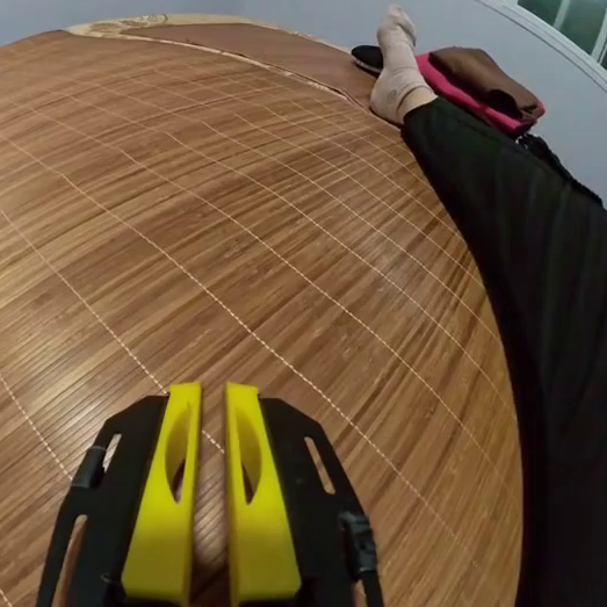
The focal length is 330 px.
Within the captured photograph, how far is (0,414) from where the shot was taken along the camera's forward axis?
0.134 meters

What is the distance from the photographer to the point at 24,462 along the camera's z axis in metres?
0.125

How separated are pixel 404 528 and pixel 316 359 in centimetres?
13.5

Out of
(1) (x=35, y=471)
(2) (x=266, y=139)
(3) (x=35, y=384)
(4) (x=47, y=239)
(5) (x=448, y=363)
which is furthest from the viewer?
(2) (x=266, y=139)

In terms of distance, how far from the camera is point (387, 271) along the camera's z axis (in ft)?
1.101

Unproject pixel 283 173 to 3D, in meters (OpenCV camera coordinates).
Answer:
(-0.017, -0.156, 0.392)

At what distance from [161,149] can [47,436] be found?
1.155ft

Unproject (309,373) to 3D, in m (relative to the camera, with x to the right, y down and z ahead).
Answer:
(0.005, 0.048, 0.231)

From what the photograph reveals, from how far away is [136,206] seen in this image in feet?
0.939

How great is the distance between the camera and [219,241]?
0.935 feet

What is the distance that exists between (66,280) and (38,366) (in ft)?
0.253

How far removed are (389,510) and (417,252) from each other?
0.278 m

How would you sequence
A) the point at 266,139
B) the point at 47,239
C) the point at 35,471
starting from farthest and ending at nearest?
1. the point at 266,139
2. the point at 47,239
3. the point at 35,471

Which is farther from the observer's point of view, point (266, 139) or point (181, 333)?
point (266, 139)

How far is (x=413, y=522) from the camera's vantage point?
0.191 meters

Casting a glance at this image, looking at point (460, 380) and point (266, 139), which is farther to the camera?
point (266, 139)

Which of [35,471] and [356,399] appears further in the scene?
[356,399]

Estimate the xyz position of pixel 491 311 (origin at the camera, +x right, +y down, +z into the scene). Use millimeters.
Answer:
(225, -3, 374)

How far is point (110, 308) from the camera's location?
20.9 centimetres

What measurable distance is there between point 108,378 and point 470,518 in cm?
28.9

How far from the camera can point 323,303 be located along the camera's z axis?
277 mm

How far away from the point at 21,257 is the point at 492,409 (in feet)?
1.453

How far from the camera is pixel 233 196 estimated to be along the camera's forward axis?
334mm
